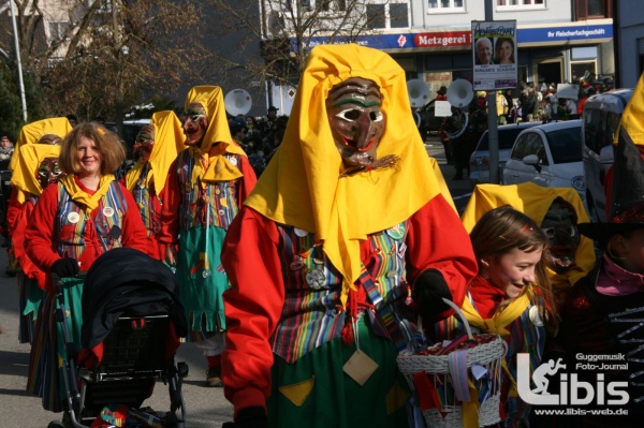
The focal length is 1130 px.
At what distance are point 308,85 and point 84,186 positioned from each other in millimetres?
3380

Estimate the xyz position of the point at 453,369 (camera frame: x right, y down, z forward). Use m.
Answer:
(0.36, 0.43, 3.11)

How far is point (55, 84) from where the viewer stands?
114 ft

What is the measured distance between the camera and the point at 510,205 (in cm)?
501

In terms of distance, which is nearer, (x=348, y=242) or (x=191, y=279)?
(x=348, y=242)

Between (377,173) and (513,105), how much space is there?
2998 cm

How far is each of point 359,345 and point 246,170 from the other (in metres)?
4.97

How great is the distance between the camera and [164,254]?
27.2 feet

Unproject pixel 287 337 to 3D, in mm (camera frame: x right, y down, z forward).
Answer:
(-108, 383, 3514)

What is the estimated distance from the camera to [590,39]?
47.8m

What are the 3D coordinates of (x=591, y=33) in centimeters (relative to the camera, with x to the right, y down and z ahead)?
(1137, -760, 4772)

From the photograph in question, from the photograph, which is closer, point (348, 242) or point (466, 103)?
point (348, 242)

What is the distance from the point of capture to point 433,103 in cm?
3878

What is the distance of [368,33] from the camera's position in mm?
29109

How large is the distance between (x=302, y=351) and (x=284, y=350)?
58 mm

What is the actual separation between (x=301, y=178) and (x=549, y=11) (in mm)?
46534

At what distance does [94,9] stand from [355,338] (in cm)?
3194

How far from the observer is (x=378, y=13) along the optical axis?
26.2 metres

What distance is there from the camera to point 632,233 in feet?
12.2

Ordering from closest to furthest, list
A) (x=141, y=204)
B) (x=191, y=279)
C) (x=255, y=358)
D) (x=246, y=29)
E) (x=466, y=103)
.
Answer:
(x=255, y=358) < (x=191, y=279) < (x=141, y=204) < (x=466, y=103) < (x=246, y=29)

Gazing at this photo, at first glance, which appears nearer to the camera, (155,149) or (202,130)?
(202,130)

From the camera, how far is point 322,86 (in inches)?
146

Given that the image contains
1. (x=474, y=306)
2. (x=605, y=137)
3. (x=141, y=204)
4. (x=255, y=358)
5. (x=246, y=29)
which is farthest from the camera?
(x=246, y=29)
